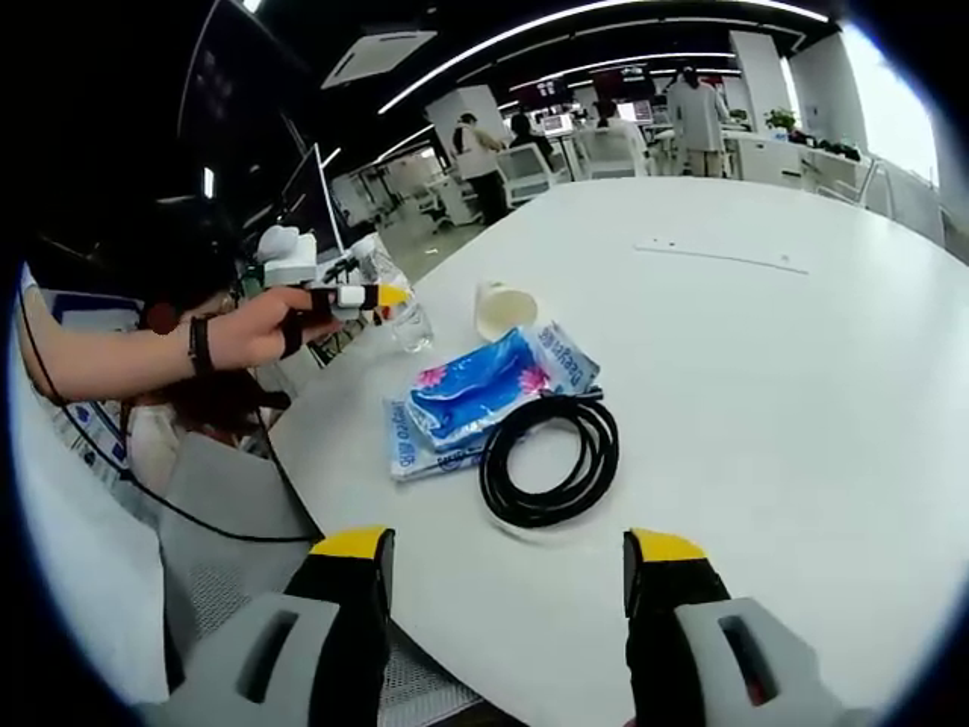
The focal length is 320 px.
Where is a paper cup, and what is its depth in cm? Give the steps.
Location: (503, 306)
Opposite edges: (476, 312), (536, 312)
Apparent span = 536 - 476 = 60 px
Actual span ≈ 7.2 cm
Depth = focal length · actual span / apparent span = 320 · 7.2 / 60 = 38.4 cm
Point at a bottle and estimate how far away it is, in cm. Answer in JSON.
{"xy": [409, 321], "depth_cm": 41.7}
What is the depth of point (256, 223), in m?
3.557
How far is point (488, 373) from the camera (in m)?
0.304
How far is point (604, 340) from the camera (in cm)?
33.1
